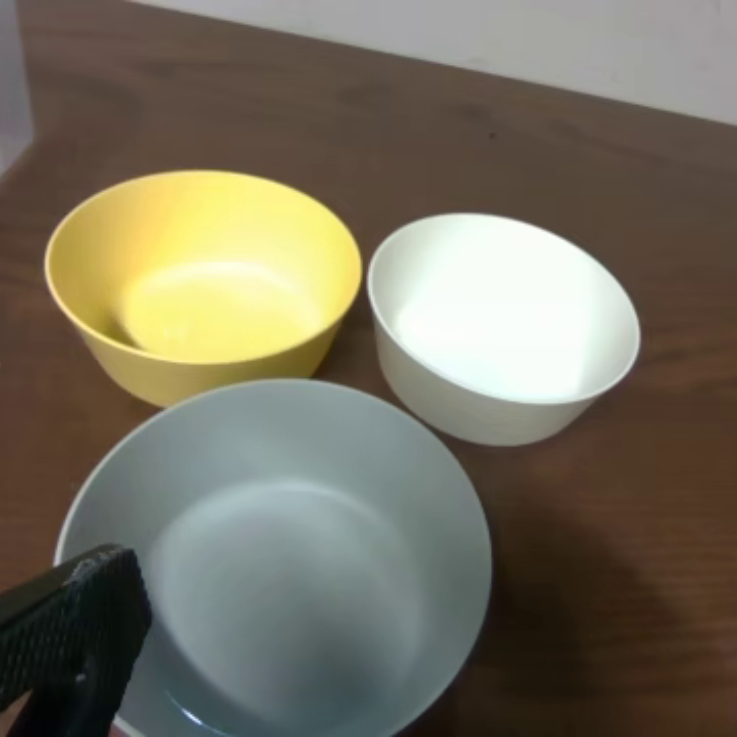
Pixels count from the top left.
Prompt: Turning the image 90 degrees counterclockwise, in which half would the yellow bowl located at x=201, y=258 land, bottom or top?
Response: bottom

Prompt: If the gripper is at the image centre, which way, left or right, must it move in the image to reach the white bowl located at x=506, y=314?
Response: right

